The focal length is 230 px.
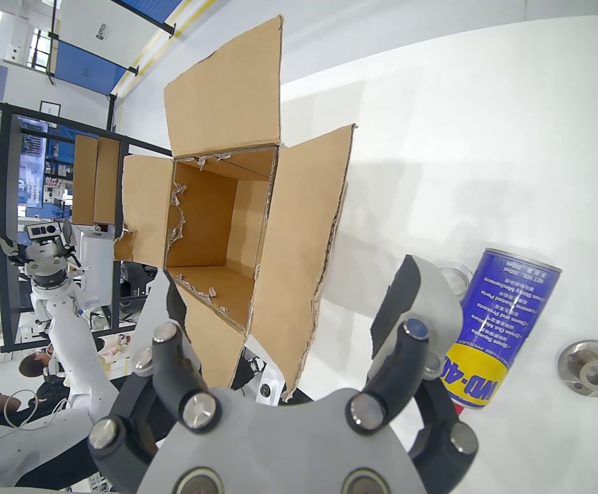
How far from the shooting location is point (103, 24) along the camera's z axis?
170.9 cm

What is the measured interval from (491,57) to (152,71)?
2.837 meters

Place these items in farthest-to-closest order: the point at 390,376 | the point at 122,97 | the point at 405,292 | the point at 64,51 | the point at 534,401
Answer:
the point at 122,97 → the point at 64,51 → the point at 534,401 → the point at 405,292 → the point at 390,376

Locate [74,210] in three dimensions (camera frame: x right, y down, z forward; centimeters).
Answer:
(-74.2, -10.9, 72.1)

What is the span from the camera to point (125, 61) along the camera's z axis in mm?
2195

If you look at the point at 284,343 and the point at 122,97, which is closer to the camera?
the point at 284,343

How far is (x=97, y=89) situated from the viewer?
2.517 meters

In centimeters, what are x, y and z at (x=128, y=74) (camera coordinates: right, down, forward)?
(-191.4, -191.3, 240.2)

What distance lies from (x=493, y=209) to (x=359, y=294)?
207 mm

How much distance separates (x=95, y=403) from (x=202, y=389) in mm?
697

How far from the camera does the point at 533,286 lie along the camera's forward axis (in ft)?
0.627

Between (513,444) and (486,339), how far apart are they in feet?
0.497

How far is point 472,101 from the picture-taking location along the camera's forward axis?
266mm

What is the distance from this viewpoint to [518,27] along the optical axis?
22.8cm

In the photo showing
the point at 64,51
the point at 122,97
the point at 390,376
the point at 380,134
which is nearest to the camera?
the point at 390,376

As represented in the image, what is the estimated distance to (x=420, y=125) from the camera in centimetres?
30.5

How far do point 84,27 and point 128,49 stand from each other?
1.291 ft

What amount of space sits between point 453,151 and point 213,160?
359 millimetres

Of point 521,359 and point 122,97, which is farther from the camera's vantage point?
point 122,97

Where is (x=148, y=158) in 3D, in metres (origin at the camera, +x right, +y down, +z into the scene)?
(-0.311, -0.176, 0.463)

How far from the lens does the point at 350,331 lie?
372 mm

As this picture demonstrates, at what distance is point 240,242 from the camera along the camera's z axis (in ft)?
1.807

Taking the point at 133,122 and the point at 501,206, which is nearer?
the point at 501,206
